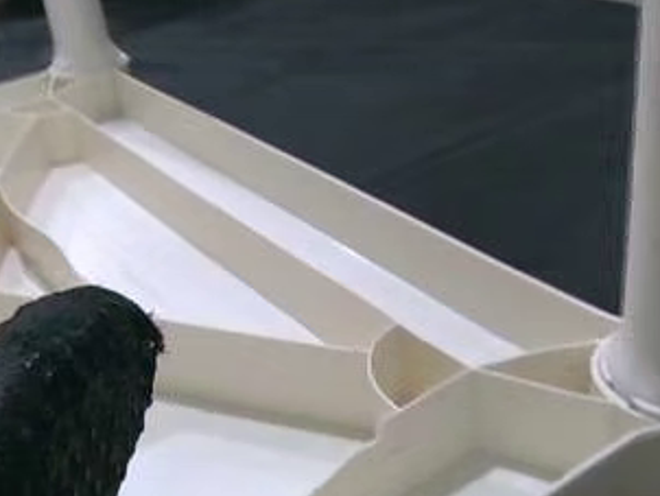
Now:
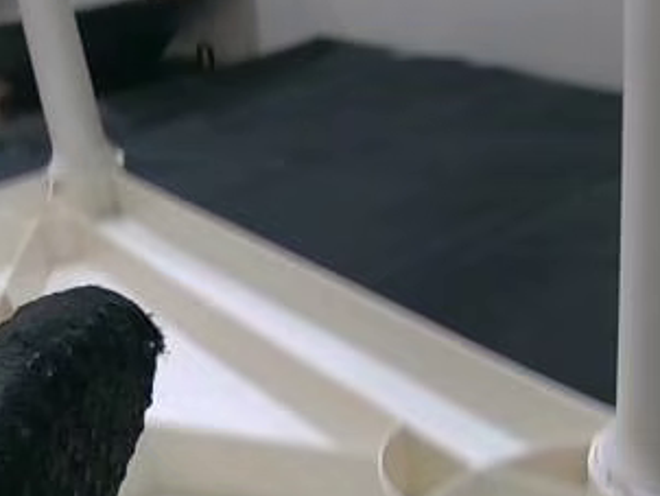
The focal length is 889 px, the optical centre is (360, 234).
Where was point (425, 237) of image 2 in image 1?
[425, 140]
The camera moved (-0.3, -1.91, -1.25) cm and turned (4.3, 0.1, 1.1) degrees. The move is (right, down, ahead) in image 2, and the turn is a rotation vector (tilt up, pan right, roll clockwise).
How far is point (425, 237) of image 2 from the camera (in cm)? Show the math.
In image 1: (425, 140)
Lens distortion: small
Corrected for the turn = (425, 140) rotated by (-4.3, -0.1, -1.1) degrees = (422, 206)
Parallax in y = 206 - 237 = -31 px
Pixels from centre = 206 - 234 = -28 px
Depth = (focal length · move down - pixels from centre · move ahead) / parallax = (889 · (-1.91) - (-28) · (-1.25)) / (-31) = (-1697.99 - 35) / (-31) = -1732.99 / (-31) = 55.9 cm
